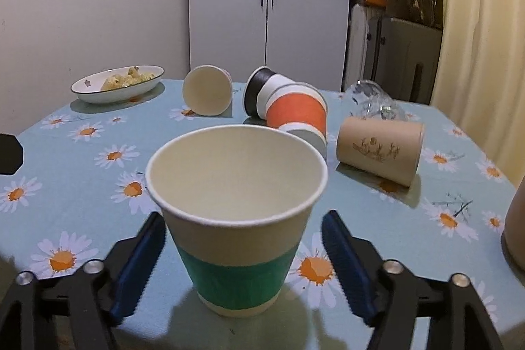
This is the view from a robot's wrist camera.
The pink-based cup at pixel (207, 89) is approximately 7.7 cm in width.
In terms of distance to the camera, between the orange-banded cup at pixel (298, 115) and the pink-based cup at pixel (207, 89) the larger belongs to the pink-based cup.
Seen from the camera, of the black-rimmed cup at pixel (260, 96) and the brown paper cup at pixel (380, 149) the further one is the black-rimmed cup.
